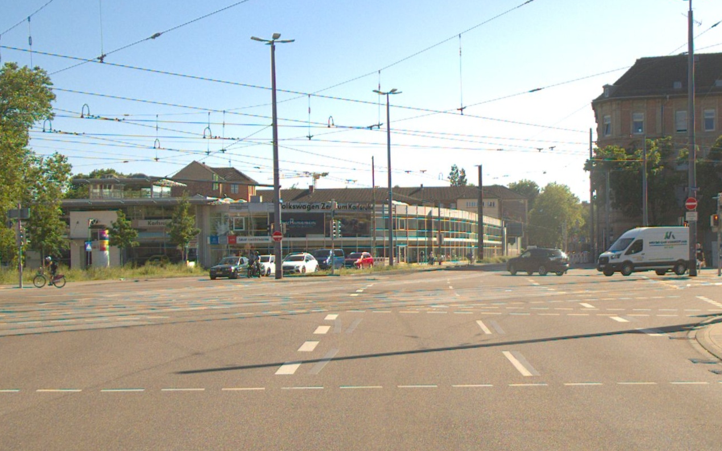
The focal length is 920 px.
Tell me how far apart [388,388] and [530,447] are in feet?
11.7

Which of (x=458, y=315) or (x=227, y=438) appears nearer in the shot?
(x=227, y=438)

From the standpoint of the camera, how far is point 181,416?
906 cm

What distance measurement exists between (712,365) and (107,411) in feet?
28.4

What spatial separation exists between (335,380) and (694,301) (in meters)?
18.3

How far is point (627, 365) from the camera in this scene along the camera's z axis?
13156mm

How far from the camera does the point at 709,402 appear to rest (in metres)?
9.72

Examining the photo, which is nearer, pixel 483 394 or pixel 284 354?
pixel 483 394

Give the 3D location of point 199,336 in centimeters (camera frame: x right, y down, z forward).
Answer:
(-303, 199, 1742)

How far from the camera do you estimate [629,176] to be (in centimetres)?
7735

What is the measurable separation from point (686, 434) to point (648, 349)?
24.3 ft

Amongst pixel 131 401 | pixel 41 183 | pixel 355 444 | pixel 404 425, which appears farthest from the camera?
pixel 41 183

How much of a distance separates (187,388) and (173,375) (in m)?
1.24

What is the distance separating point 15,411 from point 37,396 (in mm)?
889

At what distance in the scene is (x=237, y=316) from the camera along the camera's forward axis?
21.9m

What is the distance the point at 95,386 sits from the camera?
11238mm

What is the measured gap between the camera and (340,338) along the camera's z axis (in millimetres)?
17053

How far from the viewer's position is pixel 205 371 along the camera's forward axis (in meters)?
12.6

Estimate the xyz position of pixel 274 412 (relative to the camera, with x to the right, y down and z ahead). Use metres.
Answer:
(-0.86, 1.78, 9.17)

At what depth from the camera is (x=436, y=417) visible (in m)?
8.83

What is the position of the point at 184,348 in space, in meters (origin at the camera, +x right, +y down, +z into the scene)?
(-2.95, 1.96, 15.53)

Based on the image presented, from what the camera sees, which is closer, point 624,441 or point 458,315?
point 624,441

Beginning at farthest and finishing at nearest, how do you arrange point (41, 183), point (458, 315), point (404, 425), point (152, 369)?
point (41, 183), point (458, 315), point (152, 369), point (404, 425)
